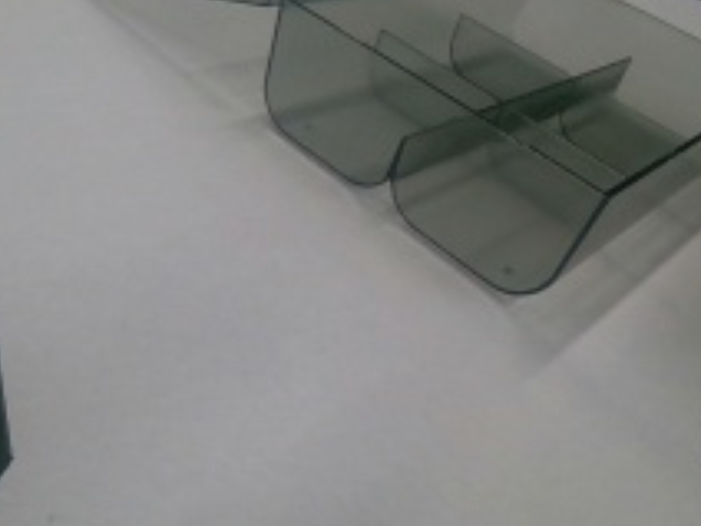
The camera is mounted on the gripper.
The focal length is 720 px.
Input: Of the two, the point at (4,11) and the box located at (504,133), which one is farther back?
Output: The point at (4,11)
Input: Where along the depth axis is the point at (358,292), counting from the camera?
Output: 20.6 cm
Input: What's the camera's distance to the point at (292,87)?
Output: 24.8 cm
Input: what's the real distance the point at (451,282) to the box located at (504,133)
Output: 4.6 cm
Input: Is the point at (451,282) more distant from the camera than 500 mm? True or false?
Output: False
